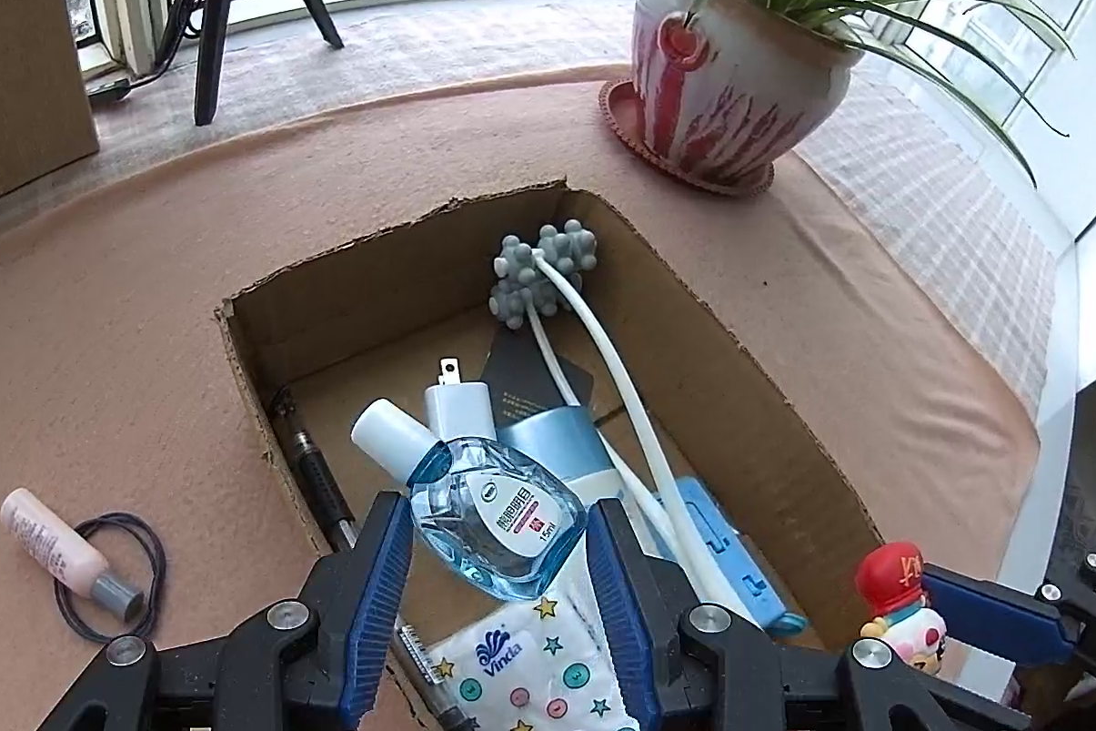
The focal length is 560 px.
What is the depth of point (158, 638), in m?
0.164
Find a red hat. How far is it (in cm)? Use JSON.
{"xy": [887, 581], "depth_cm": 10.8}
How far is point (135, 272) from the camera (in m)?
0.245
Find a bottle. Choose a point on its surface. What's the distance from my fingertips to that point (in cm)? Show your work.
Where the fingertips would meet: at (498, 507), depth ≈ 13.1 cm
Bottle: at (497, 519), depth ≈ 11.3 cm
Forward = object depth - fingertip depth = 11.3 - 13.1 = -1.8 cm
Right of the fingertips ≈ 0.0 cm
Down from the fingertips ≈ -0.2 cm
Distance = √(forward² + right² + down²) = √((-1.8)² + 0.0² + (-0.2)²) = 1.8 cm
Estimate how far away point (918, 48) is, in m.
1.008
